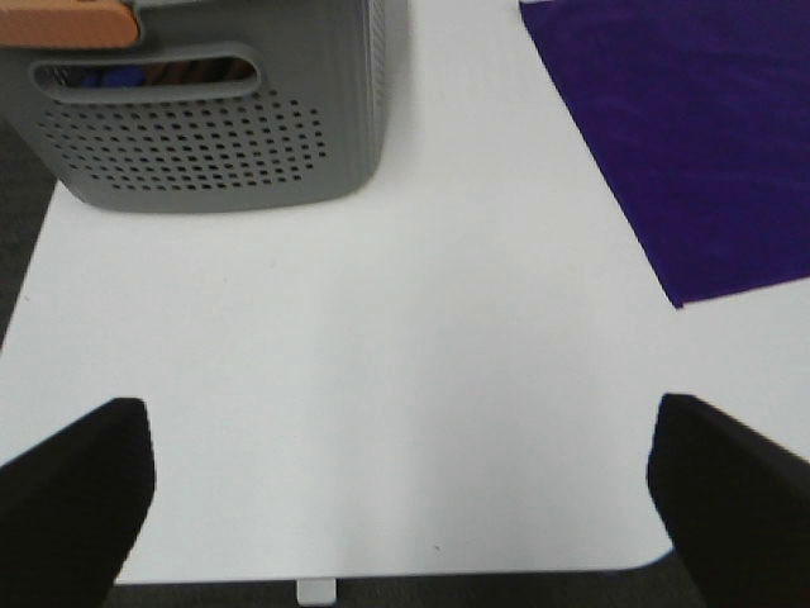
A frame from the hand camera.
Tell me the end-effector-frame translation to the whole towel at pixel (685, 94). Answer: Estimate: 219 millimetres right, 32 millimetres up and 390 millimetres forward.
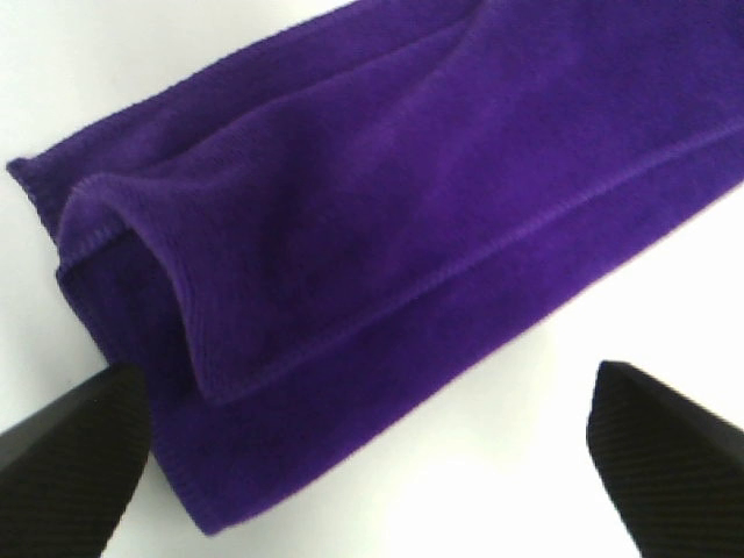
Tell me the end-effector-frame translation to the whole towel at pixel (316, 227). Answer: Estimate: 14 millimetres left, 22 millimetres up and 51 millimetres forward.
